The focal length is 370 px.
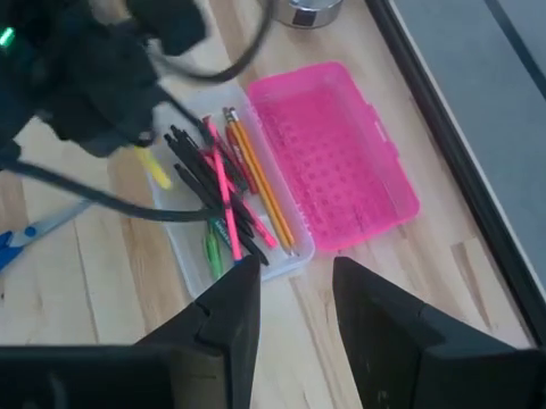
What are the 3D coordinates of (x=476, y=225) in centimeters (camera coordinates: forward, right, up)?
(45.7, 24.8, -2.6)

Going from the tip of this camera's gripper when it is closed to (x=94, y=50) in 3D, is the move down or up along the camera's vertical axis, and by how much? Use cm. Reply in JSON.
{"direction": "up", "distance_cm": 10.0}

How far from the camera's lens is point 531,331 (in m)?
0.42

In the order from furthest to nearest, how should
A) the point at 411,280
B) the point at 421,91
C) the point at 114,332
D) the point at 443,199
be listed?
1. the point at 421,91
2. the point at 443,199
3. the point at 411,280
4. the point at 114,332

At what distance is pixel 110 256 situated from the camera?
375 millimetres

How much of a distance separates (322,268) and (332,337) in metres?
0.07

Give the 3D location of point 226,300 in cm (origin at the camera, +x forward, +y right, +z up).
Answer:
(7.5, -0.9, -2.0)

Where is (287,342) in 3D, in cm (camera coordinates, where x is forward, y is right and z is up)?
(37.7, 1.4, -14.1)

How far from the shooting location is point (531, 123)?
1623 mm

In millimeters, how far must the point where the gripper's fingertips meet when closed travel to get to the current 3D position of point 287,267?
248

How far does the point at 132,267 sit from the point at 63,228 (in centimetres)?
8.3

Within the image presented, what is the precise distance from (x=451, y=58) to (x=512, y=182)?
0.61 m

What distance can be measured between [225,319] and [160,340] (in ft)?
0.04

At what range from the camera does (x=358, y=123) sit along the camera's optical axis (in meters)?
0.46

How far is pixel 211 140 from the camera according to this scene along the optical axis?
16.69 inches

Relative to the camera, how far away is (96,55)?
191mm

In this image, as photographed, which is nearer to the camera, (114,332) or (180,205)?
(114,332)

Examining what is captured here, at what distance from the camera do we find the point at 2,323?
339mm

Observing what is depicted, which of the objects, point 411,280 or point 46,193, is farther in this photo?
point 411,280

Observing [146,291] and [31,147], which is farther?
[31,147]

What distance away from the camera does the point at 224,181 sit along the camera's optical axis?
0.40 m

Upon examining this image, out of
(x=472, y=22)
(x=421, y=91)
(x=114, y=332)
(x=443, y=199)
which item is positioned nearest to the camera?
(x=114, y=332)

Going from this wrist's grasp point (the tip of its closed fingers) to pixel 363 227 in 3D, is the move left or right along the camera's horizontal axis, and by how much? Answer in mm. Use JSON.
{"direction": "right", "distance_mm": 96}

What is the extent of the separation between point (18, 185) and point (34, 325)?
147 mm

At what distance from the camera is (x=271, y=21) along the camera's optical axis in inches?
19.71

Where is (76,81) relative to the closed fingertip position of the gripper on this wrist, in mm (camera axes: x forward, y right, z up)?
(78, -109, 83)

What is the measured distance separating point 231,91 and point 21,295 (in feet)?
1.04
